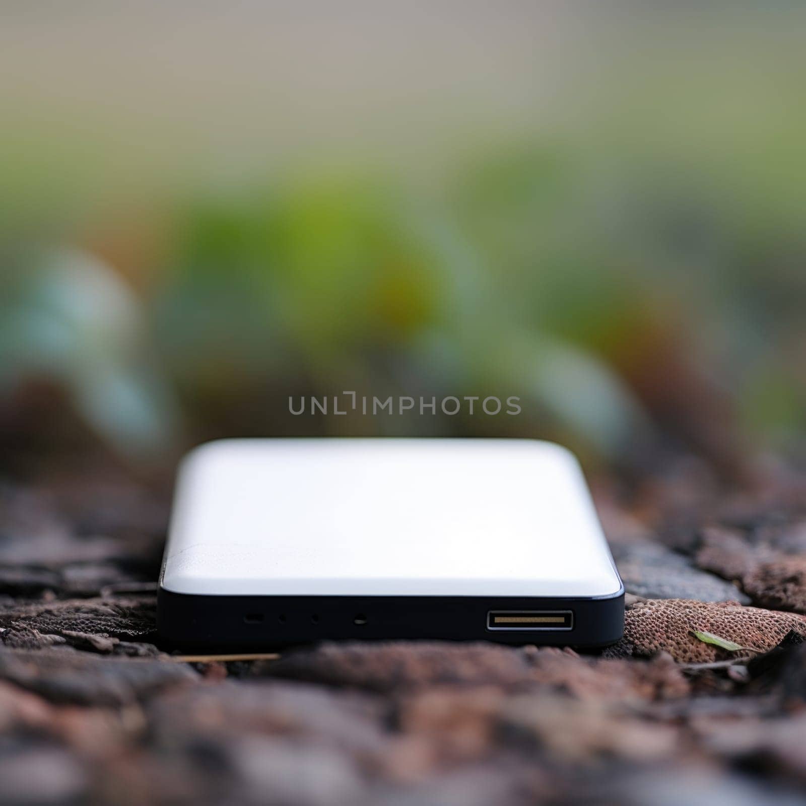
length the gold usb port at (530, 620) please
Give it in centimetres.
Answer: The estimate for the length of the gold usb port at (530, 620) is 1.3 cm.
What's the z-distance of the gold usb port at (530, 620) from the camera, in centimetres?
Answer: The gold usb port at (530, 620) sits 25.4 cm from the camera.
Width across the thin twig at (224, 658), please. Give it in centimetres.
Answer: The real width of the thin twig at (224, 658) is roughly 0.1 cm.
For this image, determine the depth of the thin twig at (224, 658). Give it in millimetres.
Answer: The range from the camera to the thin twig at (224, 658) is 253 mm.
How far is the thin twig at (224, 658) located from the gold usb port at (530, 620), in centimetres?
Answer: Measured point to point, the thin twig at (224, 658) and the gold usb port at (530, 620) are 4.7 cm apart.
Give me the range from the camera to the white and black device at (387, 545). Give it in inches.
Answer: The distance from the camera to the white and black device at (387, 545) is 10.4 in.
